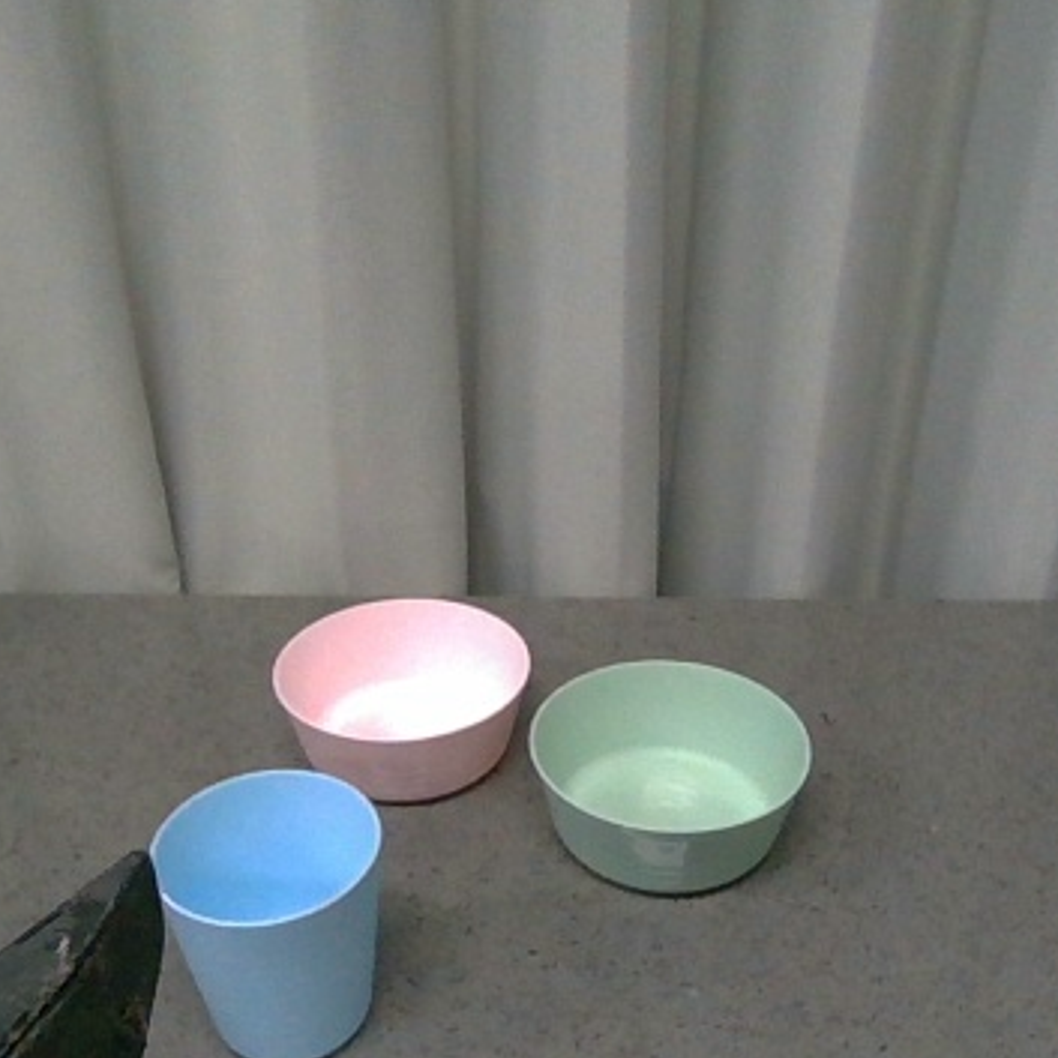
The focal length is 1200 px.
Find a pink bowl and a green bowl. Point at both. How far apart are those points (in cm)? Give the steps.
Pink bowl: pixel (397, 690), depth ~ 60.7 cm
Green bowl: pixel (669, 765), depth ~ 55.4 cm
Gap across the image ~ 13.6 cm
Depth gap = 60.7 - 55.4 = 5.3 cm
Total distance = sqrt(gap across the image**2 + depth gap**2) = sqrt(13.6**2 + 5.3**2) = 14.6 cm
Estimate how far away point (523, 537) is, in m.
0.71
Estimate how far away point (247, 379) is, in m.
0.65
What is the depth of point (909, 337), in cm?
67.5
